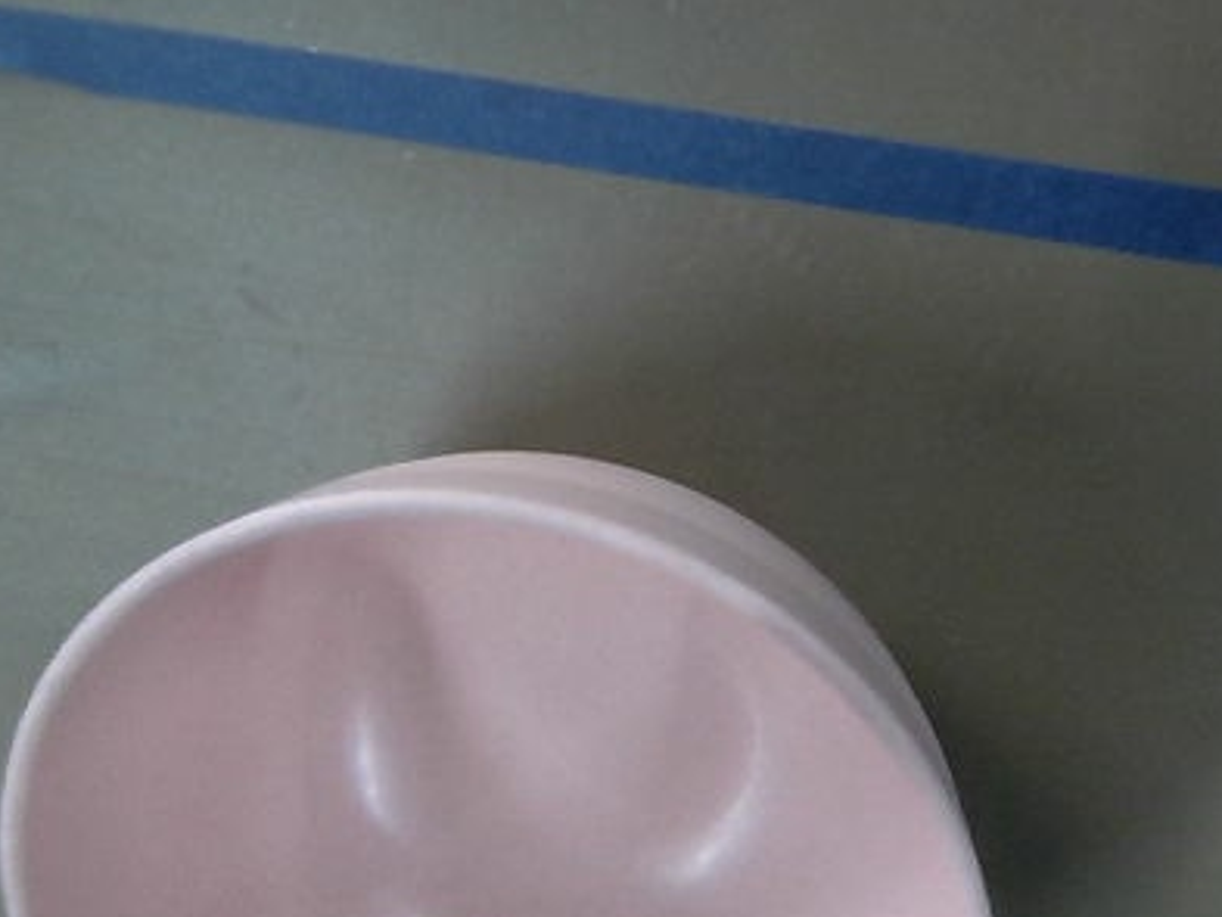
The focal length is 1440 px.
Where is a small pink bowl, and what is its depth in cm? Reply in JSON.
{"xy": [536, 704], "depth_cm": 21.4}
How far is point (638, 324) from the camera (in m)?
0.196
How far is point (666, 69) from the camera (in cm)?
18.4
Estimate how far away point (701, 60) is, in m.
0.183
